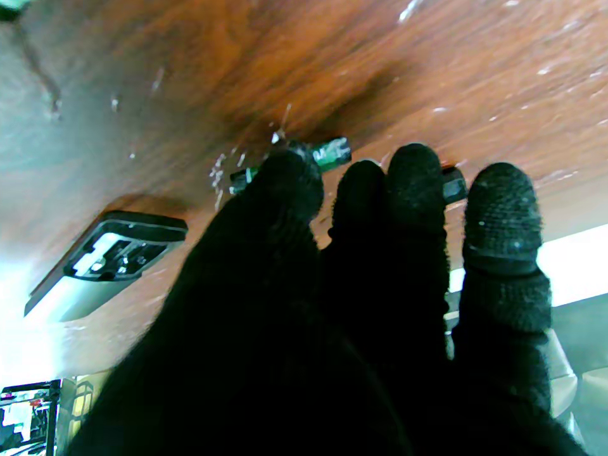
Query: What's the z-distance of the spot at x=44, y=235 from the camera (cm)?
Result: roughly 15.0 cm
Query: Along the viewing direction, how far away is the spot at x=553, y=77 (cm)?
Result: roughly 12.3 cm
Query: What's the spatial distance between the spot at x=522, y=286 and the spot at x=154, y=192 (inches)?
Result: roughly 5.3 in
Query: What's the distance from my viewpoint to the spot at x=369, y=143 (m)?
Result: roughly 0.138 m
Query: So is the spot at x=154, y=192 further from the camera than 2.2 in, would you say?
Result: yes
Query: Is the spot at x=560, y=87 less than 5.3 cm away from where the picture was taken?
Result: no
